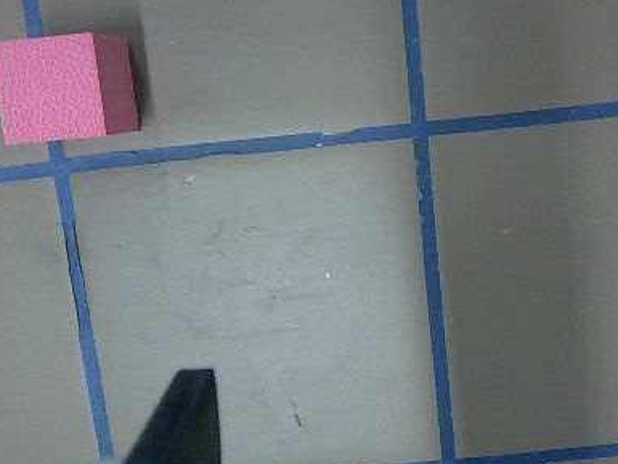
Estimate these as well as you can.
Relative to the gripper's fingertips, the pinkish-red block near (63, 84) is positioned 20.4 centimeters to the left, 4.6 centimeters up and 28.1 centimeters forward.
